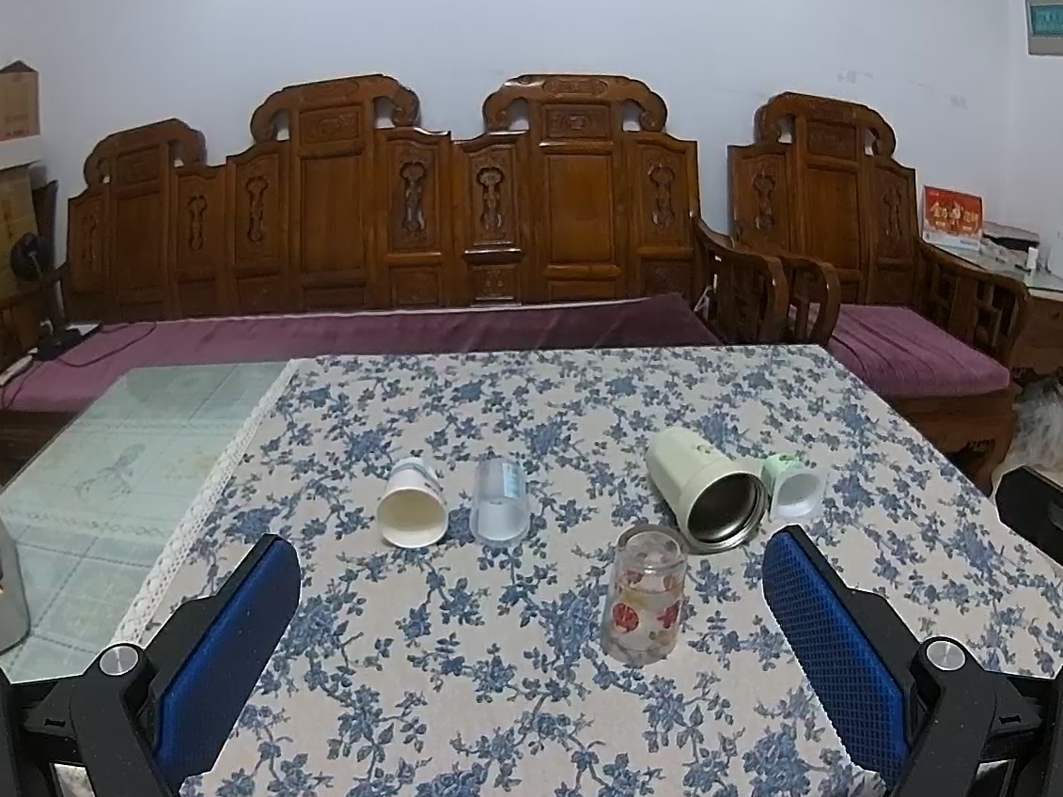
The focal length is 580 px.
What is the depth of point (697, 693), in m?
0.389
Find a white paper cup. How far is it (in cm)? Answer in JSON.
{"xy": [411, 507], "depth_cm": 54.3}
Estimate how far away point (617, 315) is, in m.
1.484
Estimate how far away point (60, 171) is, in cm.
148.3
